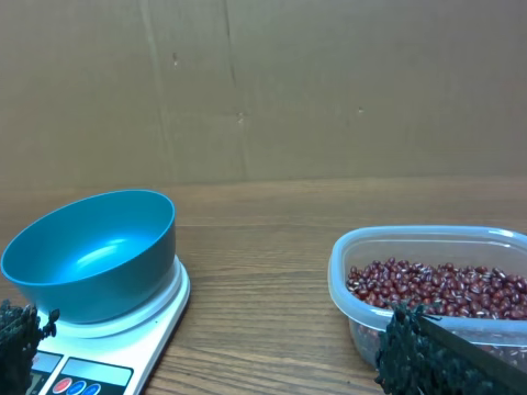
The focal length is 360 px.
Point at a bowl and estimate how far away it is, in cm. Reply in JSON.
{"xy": [88, 261], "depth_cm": 41.0}
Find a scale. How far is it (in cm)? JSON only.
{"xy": [98, 360], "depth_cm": 30.4}
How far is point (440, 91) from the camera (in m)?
0.516
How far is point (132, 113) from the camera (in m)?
0.669
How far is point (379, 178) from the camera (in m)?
0.587
